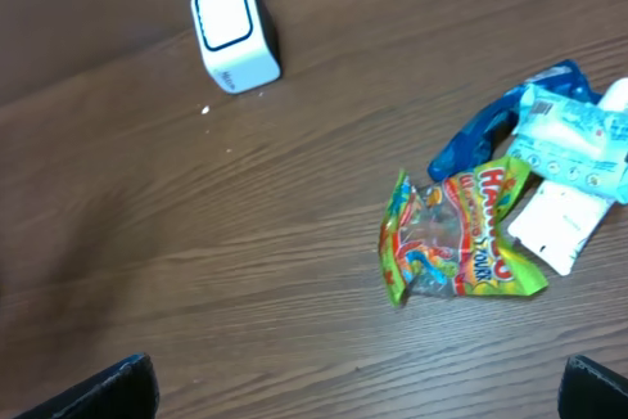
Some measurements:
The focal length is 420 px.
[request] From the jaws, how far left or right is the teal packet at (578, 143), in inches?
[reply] 7.5 inches to the right or so.
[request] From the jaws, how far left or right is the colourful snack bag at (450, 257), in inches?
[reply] 3.4 inches to the right or so.
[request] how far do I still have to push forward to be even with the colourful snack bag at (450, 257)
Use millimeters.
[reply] About 275 millimeters along the axis.
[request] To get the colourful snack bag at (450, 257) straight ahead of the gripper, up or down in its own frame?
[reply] Move the gripper down.
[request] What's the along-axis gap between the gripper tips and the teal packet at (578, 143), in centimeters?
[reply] 28.3 centimeters ahead.
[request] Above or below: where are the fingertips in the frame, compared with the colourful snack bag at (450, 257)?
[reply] In the frame, the fingertips are below the colourful snack bag at (450, 257).
